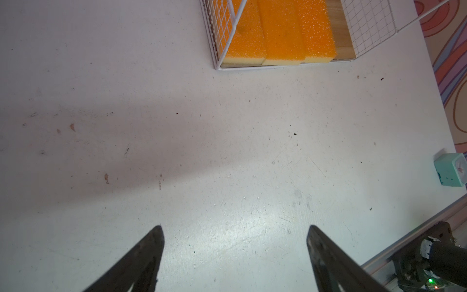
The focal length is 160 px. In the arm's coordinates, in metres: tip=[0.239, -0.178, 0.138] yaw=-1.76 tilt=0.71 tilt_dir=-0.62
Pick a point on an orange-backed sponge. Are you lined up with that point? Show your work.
Orange-backed sponge: at (278, 12)
Spot straight below the gripper: (200, 202)
Gap right in the image ~ 0.105 m
Gap up in the image ~ 0.261 m
Image right, in the arm's axes = (cos(yaw), sin(yaw)) = (cos(-1.76), sin(-1.76)) = (-0.188, -0.982)
Image up, in the arm's axes = (-sin(yaw), cos(yaw)) = (0.982, -0.188)
Move = gap right * image right + gap up * image up = 0.105 * (-0.188, -0.982) + 0.261 * (0.982, -0.188) = (0.237, -0.152) m
Target = tip + move = (0.239, -0.178) + (0.237, -0.152) = (0.476, -0.330) m
Distance to move = sqrt(0.237**2 + (-0.152)**2) = 0.282 m
Lined up (within 0.02 m)? 0.282 >= 0.02, so no
